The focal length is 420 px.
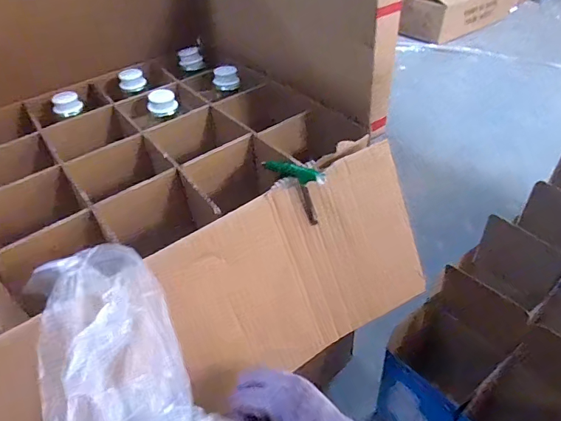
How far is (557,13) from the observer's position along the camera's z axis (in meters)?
2.226

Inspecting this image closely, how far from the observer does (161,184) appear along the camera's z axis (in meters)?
0.525

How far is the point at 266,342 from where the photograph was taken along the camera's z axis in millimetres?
499

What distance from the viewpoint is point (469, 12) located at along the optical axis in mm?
1941

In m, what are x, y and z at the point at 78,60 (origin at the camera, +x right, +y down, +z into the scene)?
(-0.364, -0.271, 0.759)

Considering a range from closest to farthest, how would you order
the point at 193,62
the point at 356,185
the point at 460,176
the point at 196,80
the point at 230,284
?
the point at 230,284 → the point at 356,185 → the point at 196,80 → the point at 193,62 → the point at 460,176

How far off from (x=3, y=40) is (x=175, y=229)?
46.7cm

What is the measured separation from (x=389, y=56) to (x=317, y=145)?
91.4cm

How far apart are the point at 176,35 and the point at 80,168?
0.351 meters

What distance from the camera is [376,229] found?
538 millimetres

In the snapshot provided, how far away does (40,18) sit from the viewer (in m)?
0.711

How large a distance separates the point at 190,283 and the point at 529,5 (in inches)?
104.03

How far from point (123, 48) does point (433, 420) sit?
33.36 inches

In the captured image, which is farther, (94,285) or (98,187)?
(98,187)

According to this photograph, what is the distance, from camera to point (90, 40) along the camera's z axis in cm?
75.0

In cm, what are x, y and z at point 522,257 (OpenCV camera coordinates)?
(41.4, 8.0, 72.2)

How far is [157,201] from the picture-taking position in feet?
1.740

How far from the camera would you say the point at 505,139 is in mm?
1514

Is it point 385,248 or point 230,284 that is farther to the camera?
point 385,248

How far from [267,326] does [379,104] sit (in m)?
1.137

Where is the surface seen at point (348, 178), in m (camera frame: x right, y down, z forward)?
(0.083, -0.039, 0.511)

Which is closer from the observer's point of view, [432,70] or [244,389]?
[244,389]

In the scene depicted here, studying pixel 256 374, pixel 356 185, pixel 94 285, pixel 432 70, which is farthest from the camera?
pixel 432 70
